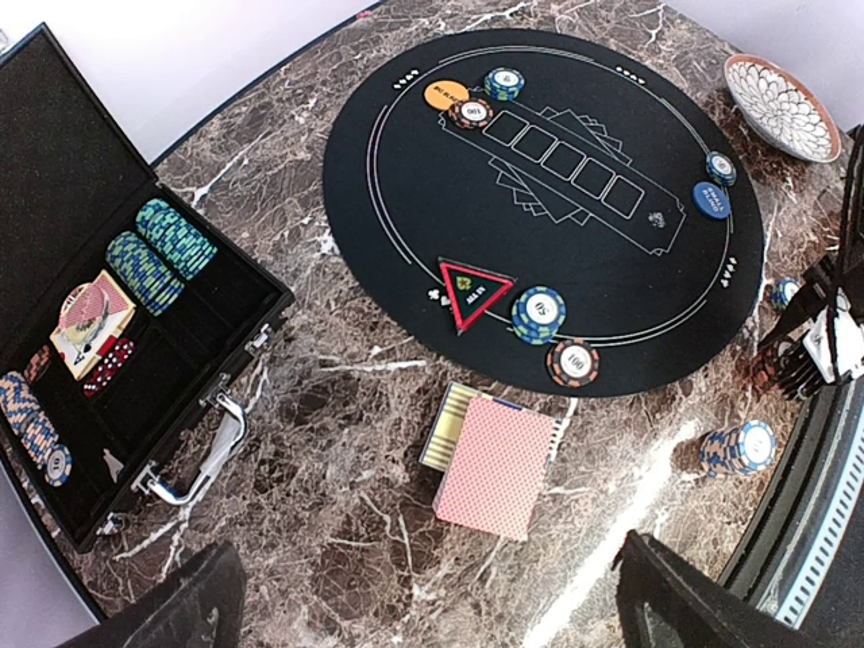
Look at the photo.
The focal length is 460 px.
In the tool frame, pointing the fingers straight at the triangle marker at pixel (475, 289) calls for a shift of 4.2 cm to the right and 4.2 cm down.
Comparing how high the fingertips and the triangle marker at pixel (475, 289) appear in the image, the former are lower.
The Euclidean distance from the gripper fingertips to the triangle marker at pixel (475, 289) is 30.8 cm.
